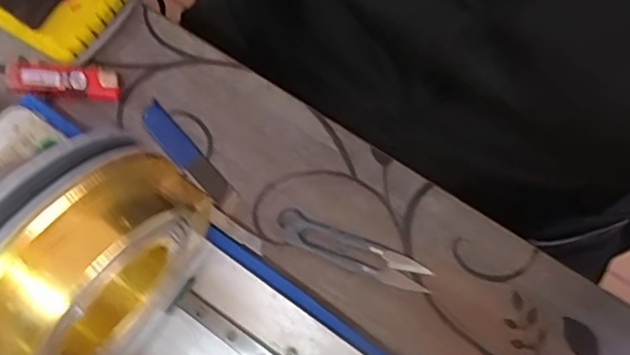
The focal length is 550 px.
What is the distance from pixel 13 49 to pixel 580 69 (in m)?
0.397

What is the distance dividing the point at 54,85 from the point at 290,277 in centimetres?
22.2

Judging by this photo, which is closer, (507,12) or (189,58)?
(507,12)

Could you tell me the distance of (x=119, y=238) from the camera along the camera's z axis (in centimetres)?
20.0

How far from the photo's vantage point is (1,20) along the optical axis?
0.413 metres

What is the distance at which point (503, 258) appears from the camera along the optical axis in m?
0.384

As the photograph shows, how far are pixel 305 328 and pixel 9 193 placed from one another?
212mm

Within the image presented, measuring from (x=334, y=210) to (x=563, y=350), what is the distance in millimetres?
180

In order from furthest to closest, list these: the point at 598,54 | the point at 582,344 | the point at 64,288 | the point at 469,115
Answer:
the point at 582,344 → the point at 469,115 → the point at 598,54 → the point at 64,288

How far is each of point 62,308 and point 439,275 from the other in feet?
0.848

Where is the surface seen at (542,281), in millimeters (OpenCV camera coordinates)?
(156, 71, 377)

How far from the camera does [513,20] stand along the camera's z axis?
231 mm

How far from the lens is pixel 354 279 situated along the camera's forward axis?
1.240 feet

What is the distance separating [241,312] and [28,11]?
27.2 cm

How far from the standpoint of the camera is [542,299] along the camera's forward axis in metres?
0.374

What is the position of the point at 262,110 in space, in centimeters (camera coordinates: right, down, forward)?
(-3.9, -5.0, 41.1)

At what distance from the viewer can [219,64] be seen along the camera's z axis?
419 mm

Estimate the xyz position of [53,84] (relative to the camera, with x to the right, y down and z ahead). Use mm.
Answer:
(-191, -67, 401)

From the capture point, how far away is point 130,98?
0.412 metres

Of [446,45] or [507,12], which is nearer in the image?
[507,12]

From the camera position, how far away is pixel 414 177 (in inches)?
15.59

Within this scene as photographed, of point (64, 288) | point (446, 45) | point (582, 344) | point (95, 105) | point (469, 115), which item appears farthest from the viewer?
point (95, 105)

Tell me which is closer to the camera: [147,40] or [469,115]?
[469,115]
